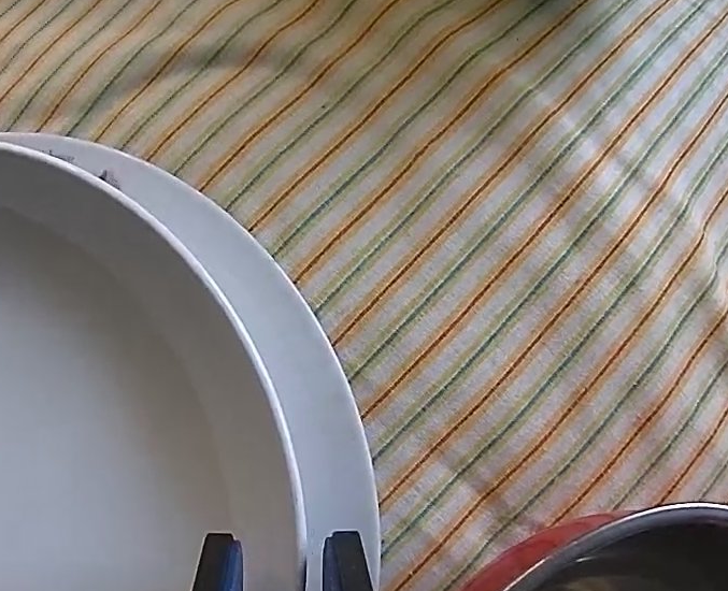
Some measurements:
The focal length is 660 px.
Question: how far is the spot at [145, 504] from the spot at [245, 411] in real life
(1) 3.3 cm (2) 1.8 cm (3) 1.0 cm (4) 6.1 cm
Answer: 1

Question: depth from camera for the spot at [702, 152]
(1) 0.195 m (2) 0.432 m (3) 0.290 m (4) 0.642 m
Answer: 1

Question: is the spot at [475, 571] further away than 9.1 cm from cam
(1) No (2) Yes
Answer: 2

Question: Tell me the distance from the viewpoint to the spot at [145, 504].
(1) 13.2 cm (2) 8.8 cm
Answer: 1

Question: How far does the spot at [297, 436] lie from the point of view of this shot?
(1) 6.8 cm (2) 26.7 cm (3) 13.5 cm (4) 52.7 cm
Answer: 3

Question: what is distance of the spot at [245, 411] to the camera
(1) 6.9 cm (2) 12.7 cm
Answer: 2

